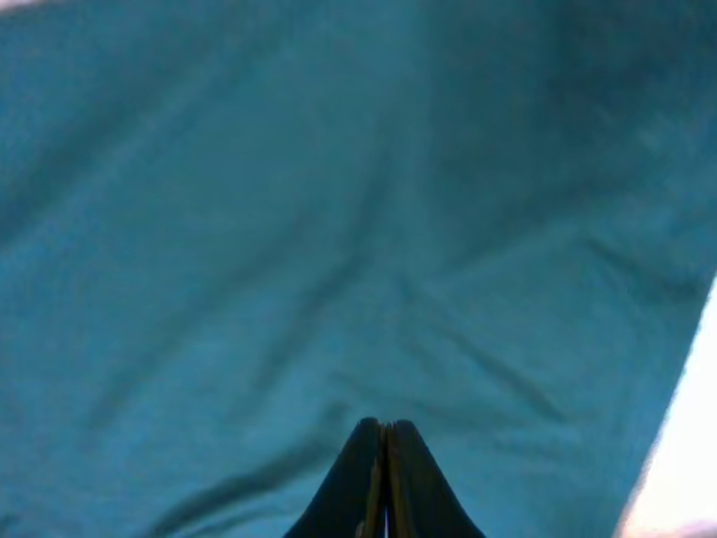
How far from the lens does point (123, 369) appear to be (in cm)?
31.3

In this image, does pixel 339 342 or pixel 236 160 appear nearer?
pixel 236 160

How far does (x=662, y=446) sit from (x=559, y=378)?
75 mm

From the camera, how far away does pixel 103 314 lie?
0.286 m

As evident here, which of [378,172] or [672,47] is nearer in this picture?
[672,47]

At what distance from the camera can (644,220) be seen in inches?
7.23

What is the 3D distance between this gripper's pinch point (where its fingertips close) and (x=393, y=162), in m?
0.126

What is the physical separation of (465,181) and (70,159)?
0.586 feet

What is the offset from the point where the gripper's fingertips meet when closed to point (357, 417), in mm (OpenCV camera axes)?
(-5, 55, 196)

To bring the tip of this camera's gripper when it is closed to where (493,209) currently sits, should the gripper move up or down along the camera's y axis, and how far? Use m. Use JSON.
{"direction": "up", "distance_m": 0.059}

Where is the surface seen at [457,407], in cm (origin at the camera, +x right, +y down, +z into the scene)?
(5.6, 7.7, 26.7)

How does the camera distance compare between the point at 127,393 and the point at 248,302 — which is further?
the point at 127,393

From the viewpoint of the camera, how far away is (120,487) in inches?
16.07

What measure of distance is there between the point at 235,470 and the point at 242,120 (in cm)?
26.1

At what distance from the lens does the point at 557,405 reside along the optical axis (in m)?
0.251

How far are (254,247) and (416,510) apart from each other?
0.188m

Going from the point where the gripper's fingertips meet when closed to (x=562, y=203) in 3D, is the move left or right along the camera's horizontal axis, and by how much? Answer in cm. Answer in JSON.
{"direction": "right", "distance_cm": 7.6}

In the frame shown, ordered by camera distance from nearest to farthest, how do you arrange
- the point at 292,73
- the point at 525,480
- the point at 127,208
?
the point at 292,73 < the point at 127,208 < the point at 525,480

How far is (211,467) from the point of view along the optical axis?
1.175ft

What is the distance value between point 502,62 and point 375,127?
0.169 ft

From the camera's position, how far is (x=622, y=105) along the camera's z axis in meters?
0.163

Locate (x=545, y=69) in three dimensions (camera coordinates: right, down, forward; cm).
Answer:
(6.4, -6.8, 16.2)

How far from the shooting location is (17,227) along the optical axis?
26.1 cm

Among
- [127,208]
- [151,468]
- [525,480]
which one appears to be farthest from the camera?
[151,468]

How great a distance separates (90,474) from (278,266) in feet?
0.978

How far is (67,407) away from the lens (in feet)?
1.155

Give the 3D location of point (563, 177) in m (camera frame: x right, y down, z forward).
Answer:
(0.079, -0.035, 0.181)
